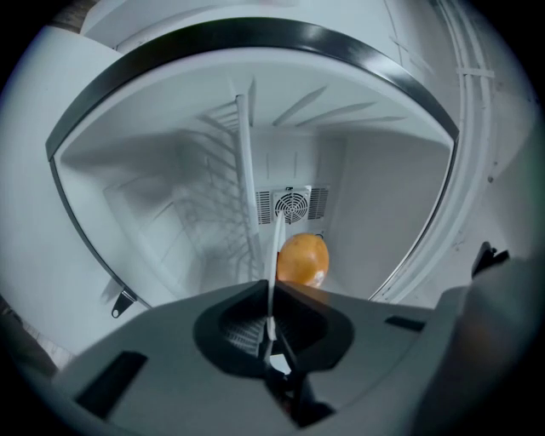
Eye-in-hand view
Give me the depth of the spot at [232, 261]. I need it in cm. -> Estimated at 37.9 cm.
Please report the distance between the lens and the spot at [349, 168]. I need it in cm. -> Its depth is about 25.8 cm.
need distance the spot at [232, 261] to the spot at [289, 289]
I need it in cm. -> The distance is about 33.1 cm.
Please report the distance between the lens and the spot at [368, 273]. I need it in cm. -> Approximately 23.2 cm.
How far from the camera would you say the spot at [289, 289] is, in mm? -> Close to 89 mm.
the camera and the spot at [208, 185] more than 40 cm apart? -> no
